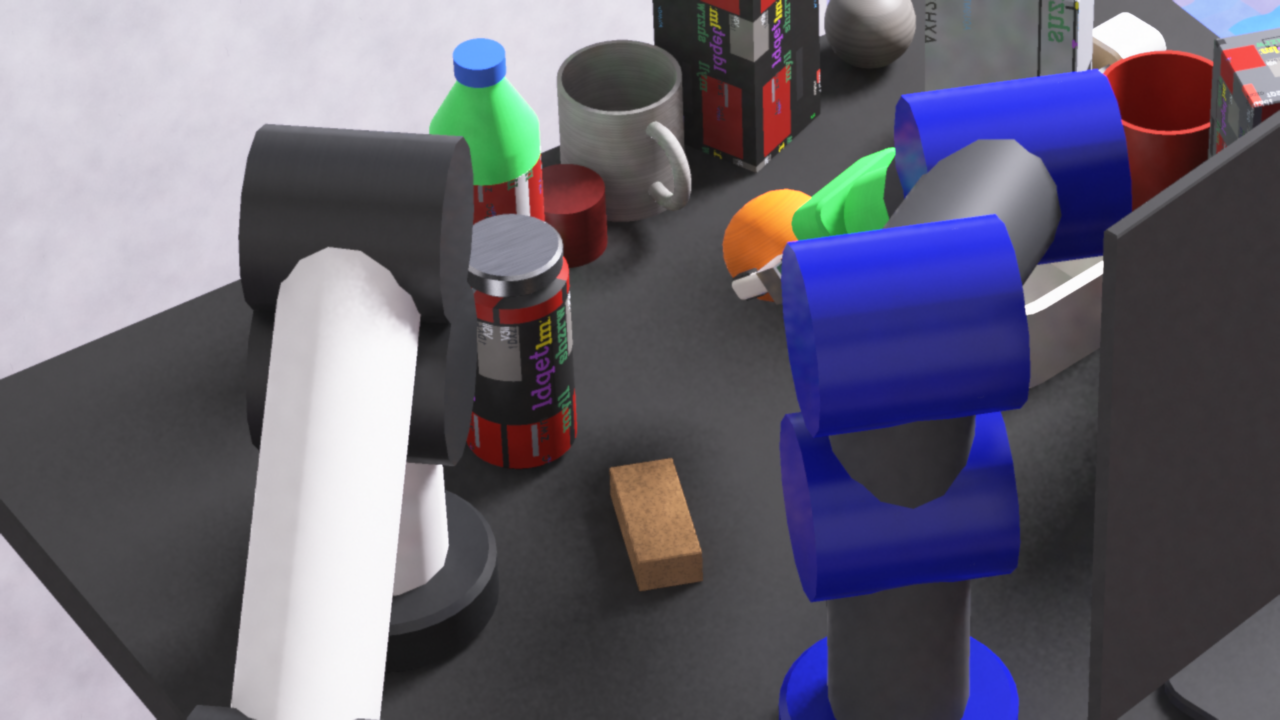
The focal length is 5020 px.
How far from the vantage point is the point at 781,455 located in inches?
101.11

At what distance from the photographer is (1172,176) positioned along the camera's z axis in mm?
2901

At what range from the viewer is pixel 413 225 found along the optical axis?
8.378 ft

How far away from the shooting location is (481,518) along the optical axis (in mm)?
2751

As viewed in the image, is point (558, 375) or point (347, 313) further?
point (558, 375)

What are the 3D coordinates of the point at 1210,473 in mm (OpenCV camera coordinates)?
(276, 55, 2434)

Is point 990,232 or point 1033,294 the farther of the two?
point 1033,294

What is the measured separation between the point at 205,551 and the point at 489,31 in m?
0.72

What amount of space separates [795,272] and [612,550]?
1.271ft

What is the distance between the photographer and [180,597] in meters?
2.76

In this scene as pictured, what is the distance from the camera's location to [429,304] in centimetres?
257.3

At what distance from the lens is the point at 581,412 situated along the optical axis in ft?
9.41

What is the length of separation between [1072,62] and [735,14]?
20.6 cm

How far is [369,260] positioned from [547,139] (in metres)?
0.95

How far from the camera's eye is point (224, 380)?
2.90m

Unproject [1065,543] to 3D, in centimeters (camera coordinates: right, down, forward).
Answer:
(23.5, 10.1, 277.0)

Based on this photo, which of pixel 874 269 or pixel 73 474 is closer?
pixel 874 269
